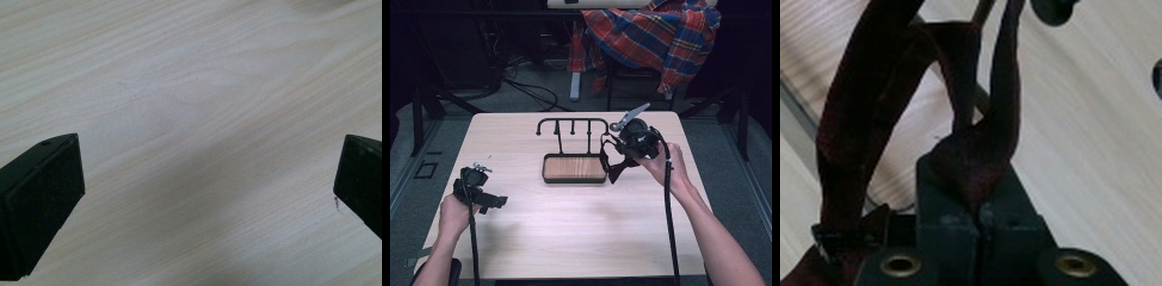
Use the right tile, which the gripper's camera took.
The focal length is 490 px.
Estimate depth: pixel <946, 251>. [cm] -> 8.1
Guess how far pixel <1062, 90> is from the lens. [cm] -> 35.6
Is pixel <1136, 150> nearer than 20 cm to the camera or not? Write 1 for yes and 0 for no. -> 0
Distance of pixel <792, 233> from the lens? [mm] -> 271
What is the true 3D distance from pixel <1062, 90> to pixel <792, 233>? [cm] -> 20.8
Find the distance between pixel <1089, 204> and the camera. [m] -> 0.331
